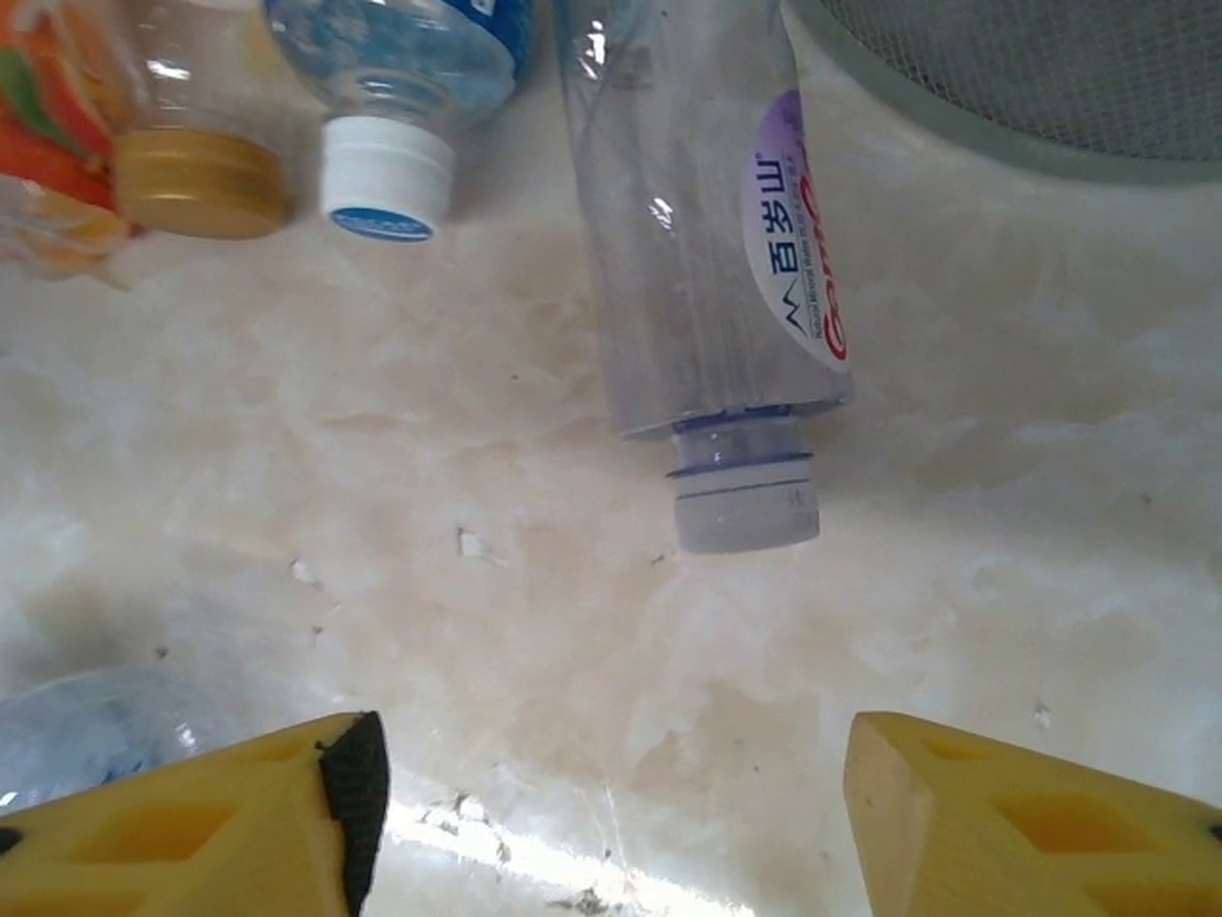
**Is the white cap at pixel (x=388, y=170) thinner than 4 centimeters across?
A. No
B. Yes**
B

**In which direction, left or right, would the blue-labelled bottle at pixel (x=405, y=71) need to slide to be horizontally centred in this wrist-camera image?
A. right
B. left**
A

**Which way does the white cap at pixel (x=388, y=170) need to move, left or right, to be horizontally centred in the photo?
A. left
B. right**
B

